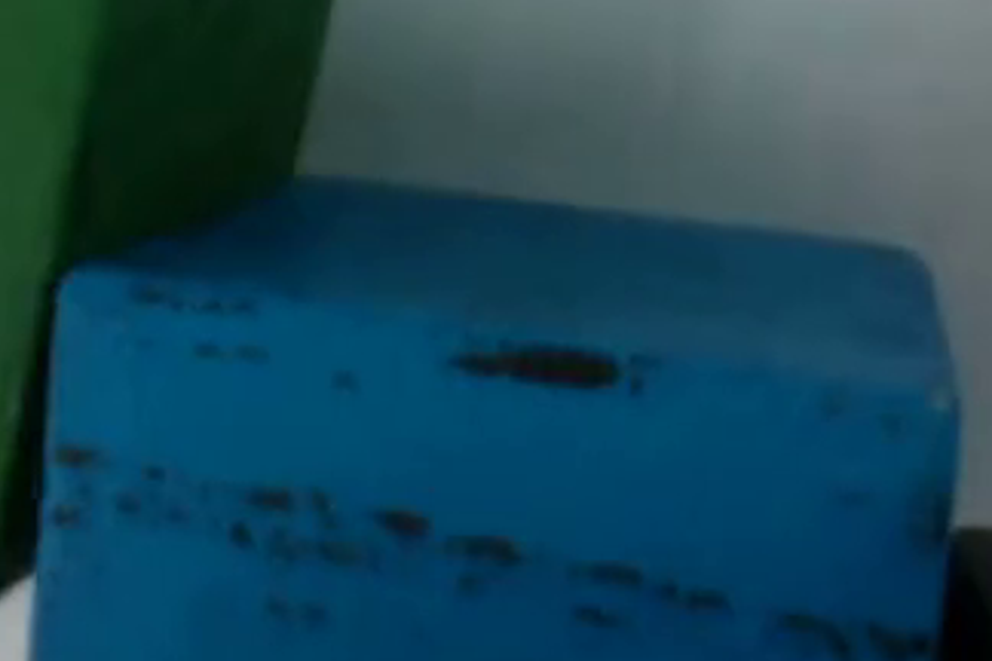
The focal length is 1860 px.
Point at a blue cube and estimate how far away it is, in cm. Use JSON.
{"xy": [476, 518], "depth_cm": 10.6}
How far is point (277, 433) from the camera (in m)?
0.11
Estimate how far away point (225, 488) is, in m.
0.11
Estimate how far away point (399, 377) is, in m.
0.11
